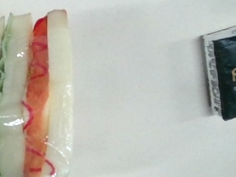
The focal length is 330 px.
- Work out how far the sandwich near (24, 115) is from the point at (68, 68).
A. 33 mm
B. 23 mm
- A
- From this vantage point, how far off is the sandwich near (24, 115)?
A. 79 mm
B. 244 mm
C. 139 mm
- C
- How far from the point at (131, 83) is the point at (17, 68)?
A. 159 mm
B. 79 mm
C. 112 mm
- A
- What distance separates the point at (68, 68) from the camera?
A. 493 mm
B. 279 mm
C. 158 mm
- C
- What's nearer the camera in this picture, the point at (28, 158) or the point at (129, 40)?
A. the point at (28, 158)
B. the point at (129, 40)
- A
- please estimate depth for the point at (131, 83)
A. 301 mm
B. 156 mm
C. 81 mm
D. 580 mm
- A
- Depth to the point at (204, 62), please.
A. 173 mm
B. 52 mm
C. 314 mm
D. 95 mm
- C
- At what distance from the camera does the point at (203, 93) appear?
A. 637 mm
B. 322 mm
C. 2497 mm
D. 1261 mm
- B
